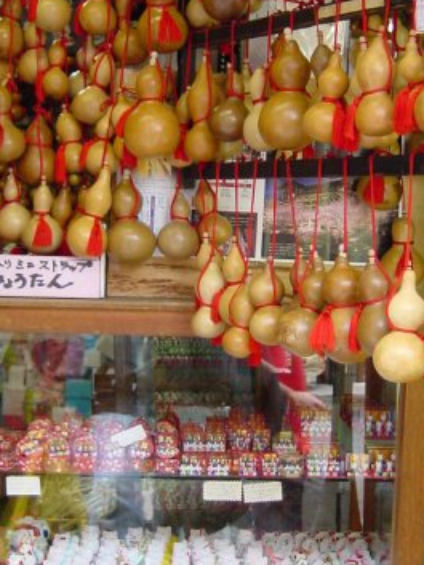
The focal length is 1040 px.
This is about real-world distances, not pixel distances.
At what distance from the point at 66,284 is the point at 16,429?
18.9 inches

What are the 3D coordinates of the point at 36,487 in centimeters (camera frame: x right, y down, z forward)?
(-42, 49, 253)

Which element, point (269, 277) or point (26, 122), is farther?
point (26, 122)

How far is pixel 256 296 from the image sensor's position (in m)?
1.92

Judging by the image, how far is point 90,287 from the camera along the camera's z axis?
2.32 meters

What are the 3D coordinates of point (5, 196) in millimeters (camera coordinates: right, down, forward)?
(-467, -195, 2407)

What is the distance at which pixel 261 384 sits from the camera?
254 cm

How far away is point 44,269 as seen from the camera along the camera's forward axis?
7.59ft

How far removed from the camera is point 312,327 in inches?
70.3

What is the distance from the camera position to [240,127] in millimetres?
2033

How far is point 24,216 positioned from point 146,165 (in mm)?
302

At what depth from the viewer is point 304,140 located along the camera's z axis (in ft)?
6.00

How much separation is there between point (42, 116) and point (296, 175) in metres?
0.77

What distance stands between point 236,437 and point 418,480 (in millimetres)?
486

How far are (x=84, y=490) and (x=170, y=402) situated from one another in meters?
0.31

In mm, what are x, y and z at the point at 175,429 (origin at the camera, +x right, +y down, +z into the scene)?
(-90, 362, 2565)

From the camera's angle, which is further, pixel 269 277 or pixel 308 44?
pixel 308 44

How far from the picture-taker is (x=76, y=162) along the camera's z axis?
240 centimetres

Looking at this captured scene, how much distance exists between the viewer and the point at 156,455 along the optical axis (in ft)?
8.35

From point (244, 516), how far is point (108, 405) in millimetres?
437
